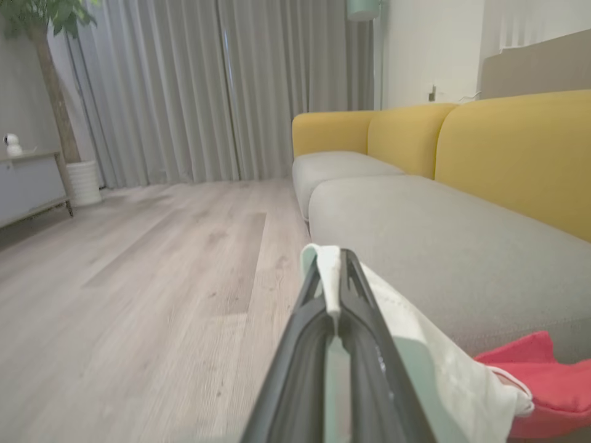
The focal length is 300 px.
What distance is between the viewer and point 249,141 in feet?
11.16

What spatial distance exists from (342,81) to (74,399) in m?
3.31

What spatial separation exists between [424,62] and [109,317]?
7.547 feet

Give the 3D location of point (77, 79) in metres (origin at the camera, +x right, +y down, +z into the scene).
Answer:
(-2.090, -1.375, 3.132)

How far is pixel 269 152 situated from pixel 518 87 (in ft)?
8.48

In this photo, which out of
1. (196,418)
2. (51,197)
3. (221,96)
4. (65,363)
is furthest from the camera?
(221,96)

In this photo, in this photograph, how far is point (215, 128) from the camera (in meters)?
3.34

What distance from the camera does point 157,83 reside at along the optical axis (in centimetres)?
318.0

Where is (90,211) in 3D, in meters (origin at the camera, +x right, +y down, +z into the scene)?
(-1.641, -0.079, 2.603)

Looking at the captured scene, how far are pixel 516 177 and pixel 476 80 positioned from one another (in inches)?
35.40

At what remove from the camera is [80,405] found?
0.75m

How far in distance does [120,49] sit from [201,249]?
8.435ft

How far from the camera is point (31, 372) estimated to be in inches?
34.65

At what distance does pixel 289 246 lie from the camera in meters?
1.56

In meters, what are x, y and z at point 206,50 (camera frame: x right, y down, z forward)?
(-0.858, -1.669, 3.090)

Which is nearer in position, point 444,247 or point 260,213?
point 444,247

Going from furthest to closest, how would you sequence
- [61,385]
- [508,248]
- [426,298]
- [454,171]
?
[454,171]
[61,385]
[508,248]
[426,298]

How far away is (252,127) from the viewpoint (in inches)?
131.84

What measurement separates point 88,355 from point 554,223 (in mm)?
1365

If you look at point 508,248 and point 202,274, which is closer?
point 508,248

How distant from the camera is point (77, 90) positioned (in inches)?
124.11

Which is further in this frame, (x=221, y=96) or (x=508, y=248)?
(x=221, y=96)

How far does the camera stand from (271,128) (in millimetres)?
3357
